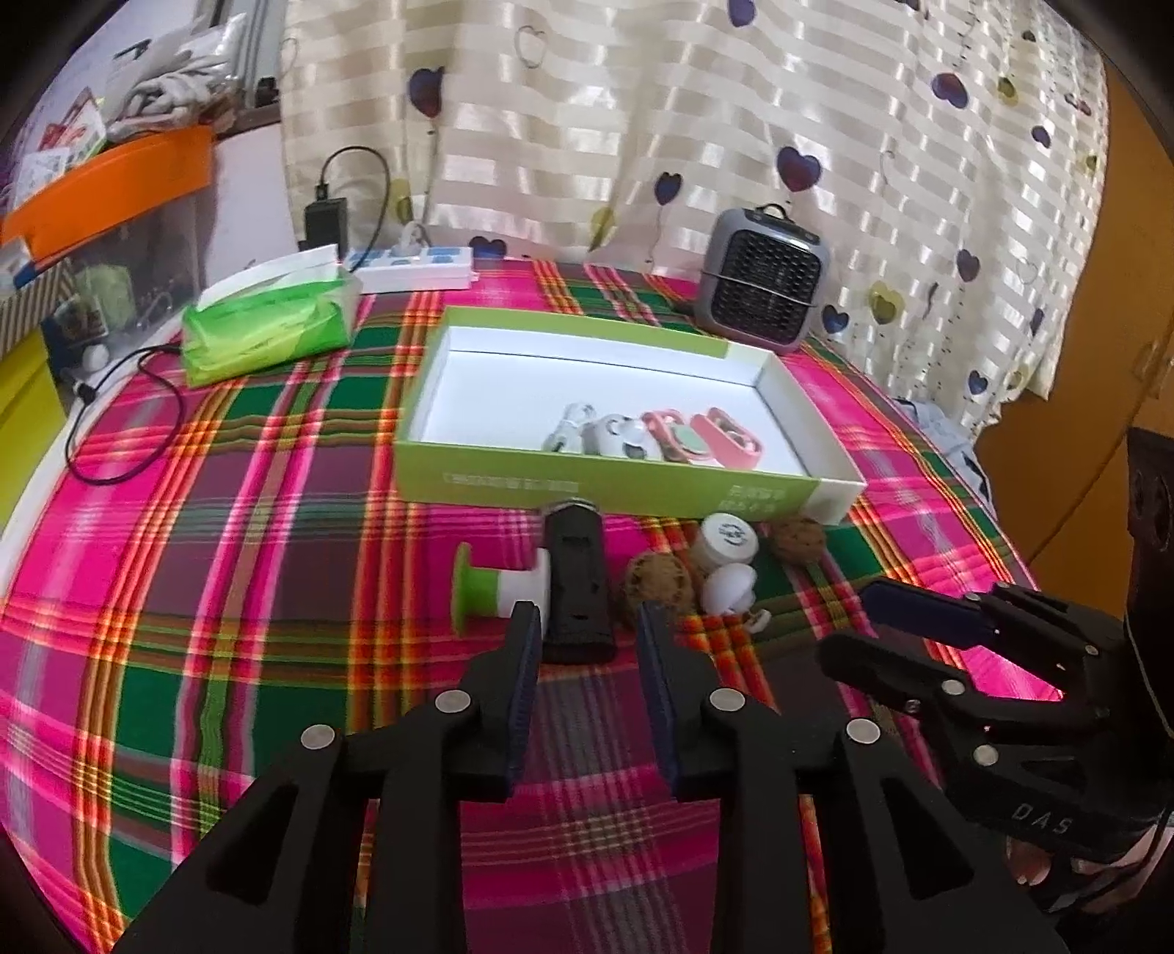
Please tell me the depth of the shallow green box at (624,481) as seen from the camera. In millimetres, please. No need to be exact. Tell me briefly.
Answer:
197 mm.
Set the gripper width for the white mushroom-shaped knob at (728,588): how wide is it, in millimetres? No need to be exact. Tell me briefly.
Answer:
Around 21 mm, I'd say.
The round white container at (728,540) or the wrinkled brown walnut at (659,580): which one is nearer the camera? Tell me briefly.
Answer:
It's the wrinkled brown walnut.
